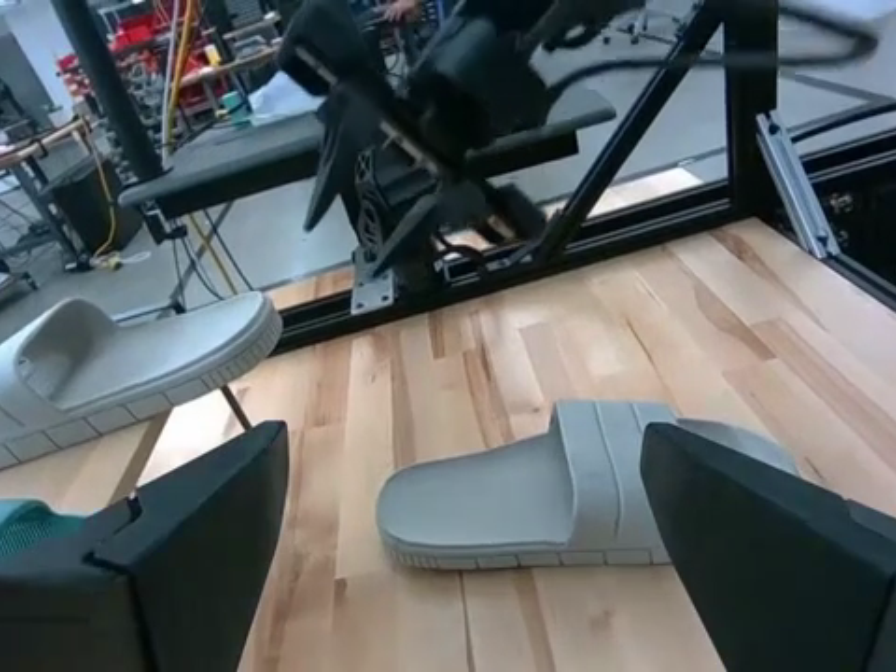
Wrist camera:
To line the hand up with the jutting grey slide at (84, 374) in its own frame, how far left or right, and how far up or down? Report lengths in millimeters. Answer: left by 215 mm / down by 92 mm
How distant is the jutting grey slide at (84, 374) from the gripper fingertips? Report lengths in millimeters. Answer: 341 mm
